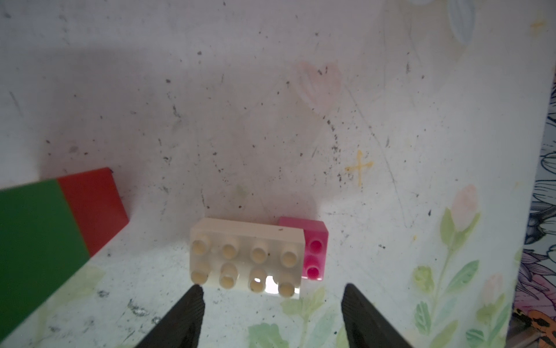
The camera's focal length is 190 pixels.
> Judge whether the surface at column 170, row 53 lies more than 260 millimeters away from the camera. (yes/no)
no
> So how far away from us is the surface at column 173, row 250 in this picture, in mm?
about 124 millimeters
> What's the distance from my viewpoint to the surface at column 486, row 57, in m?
about 0.174 meters
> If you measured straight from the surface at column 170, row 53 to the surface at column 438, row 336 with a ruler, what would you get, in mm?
about 361 millimeters
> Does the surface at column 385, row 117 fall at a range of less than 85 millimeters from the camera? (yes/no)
no
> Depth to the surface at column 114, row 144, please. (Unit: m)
about 0.106 meters
